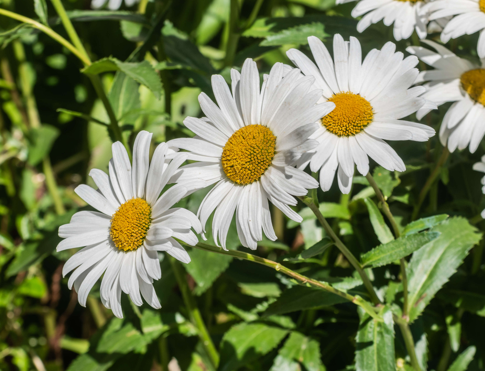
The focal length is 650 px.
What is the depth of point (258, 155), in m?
0.236
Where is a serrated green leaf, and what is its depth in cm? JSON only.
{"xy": [438, 262], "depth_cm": 30.4}
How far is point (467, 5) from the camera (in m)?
0.276
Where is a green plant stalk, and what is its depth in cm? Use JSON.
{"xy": [289, 273], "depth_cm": 24.4}
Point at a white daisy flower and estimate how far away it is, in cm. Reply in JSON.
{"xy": [251, 149], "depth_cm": 23.9}
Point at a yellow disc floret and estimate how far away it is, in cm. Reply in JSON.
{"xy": [248, 153], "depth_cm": 23.9}
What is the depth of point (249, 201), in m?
0.237
